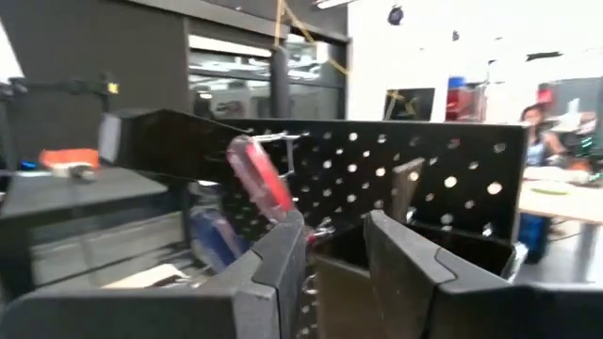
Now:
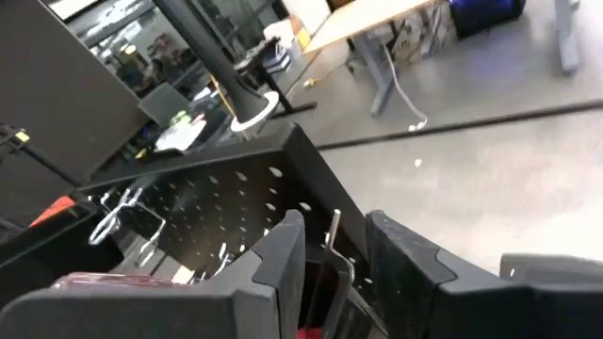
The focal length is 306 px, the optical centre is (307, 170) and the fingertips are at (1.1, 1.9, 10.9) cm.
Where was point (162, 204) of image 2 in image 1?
[306, 157]
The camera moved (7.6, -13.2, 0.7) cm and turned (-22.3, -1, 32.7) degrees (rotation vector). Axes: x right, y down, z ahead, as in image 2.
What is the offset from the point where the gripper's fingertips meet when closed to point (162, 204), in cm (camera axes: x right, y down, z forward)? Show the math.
Match in image 1: (306, 157)
Lens distortion: small
With the camera's turn undone = (306, 157) rotated by (22.3, 1, -32.7) degrees = (268, 38)
Shift in y = 38 - 204 = -166 px
Pixels from centre = 38 - 170 = -132 px
Depth = (focal length · move down - pixels from centre · move ahead) / shift = (306 · (-13.2) - (-132) · 0.7) / (-166) = (-4039.2 - (-92.4)) / (-166) = -3946.8 / (-166) = 23.8 cm
Right of the camera = (x - centre x) · depth / focal length = (162 - 307) · 23.8 / 306 = -11.3 cm
Down from the camera = (y - centre y) · depth / focal length = (204 - 170) · 23.8 / 306 = 2.6 cm
Offset = (right, down, depth) - fingertips = (-11.3, 2.6, 23.8) - (1.1, 1.9, 10.9) = (-12.4, 0.7, 12.9) cm
Between the fingers? no
